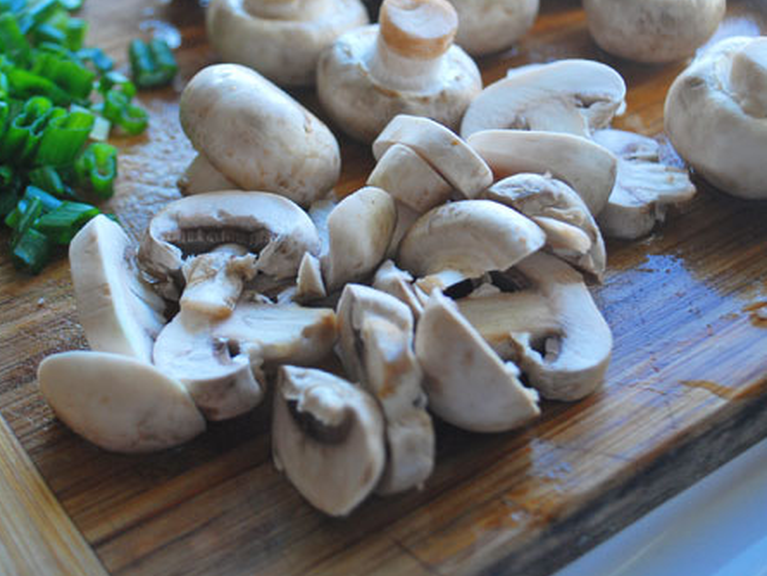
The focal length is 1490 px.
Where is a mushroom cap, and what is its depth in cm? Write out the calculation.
Pixel: (118, 400)
Opposite edges: (37, 373), (202, 430)
Apparent span = sqrt((202 - 37)**2 + (430 - 373)**2) = 175 px
Physical span ~ 3.4 cm
Distance = focal length * physical span / apparent span = 1490 * 3.4 / 175 = 28.9 cm
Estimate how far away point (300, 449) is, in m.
0.284
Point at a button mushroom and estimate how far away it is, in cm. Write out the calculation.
Pixel: (399, 68)
Opposite edges: (321, 102), (452, 43)
Apparent span = sqrt((452 - 321)**2 + (102 - 43)**2) = 144 px
Physical span ~ 3.6 cm
Distance = focal length * physical span / apparent span = 1490 * 3.6 / 144 = 37.2 cm
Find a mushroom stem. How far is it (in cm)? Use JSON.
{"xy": [412, 40], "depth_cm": 36.1}
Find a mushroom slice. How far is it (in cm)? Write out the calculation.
Pixel: (388, 380)
Opposite edges: (361, 285), (419, 487)
Apparent span = sqrt((419 - 361)**2 + (487 - 285)**2) = 210 px
Physical span ~ 4.0 cm
Distance = focal length * physical span / apparent span = 1490 * 4.0 / 210 = 28.4 cm
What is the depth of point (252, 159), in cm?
34.3
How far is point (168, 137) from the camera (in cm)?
39.1
